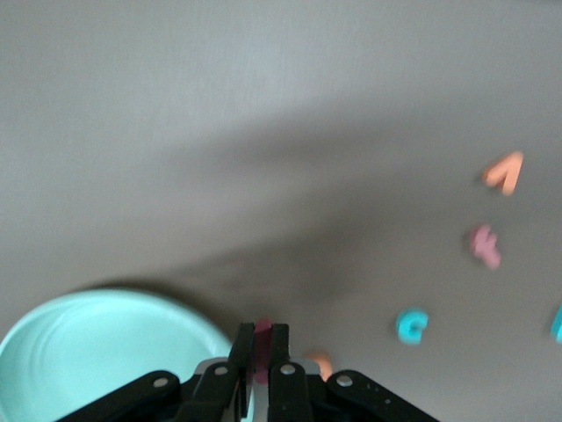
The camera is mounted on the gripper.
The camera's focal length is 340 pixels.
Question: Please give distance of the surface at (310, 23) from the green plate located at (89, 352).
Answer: Around 29cm.

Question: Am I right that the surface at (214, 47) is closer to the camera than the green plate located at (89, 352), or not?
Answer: Yes

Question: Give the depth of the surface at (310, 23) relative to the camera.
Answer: Looks like 21cm.

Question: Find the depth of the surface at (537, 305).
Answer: The depth is 27cm.

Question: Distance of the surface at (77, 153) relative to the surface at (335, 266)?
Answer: They're about 20cm apart.

